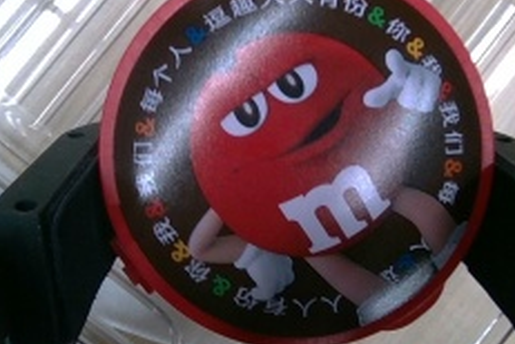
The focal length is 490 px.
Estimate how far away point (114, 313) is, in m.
0.151
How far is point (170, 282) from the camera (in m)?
0.081
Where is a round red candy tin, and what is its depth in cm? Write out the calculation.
Position in the image: (297, 141)
Edges: (101, 150), (491, 150)
Size in the image = 491 − 101 = 390 px
Real size ≈ 6.7 cm
Depth = focal length × real size / size in the image = 490 × 6.7 / 390 = 8.4 cm
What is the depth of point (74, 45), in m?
0.153
